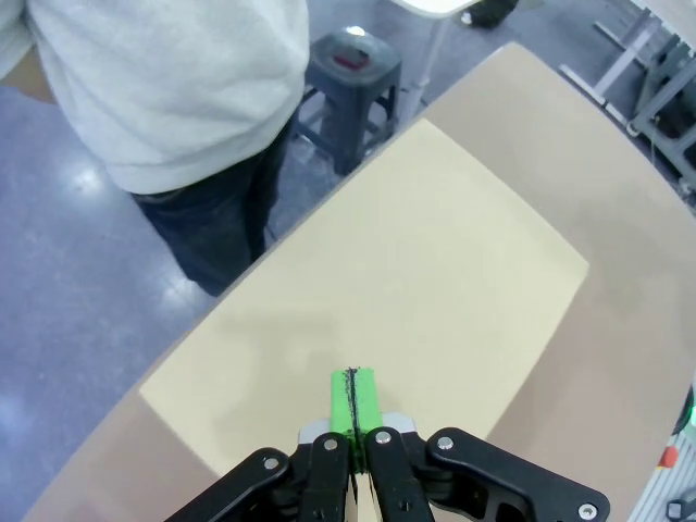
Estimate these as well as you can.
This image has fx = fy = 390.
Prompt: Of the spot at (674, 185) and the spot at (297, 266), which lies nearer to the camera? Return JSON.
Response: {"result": "spot at (297, 266)"}

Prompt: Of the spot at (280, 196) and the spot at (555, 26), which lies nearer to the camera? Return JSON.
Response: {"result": "spot at (280, 196)"}

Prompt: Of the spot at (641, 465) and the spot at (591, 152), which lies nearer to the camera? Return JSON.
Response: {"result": "spot at (641, 465)"}

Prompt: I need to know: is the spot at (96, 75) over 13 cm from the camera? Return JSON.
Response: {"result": true}

